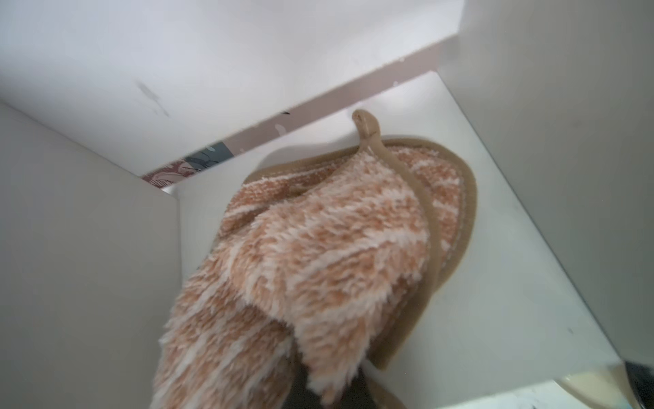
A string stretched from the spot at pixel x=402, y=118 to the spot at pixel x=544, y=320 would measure 10 centimetres.
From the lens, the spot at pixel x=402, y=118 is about 12 centimetres away.
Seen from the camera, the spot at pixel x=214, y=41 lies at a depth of 9 centimetres.
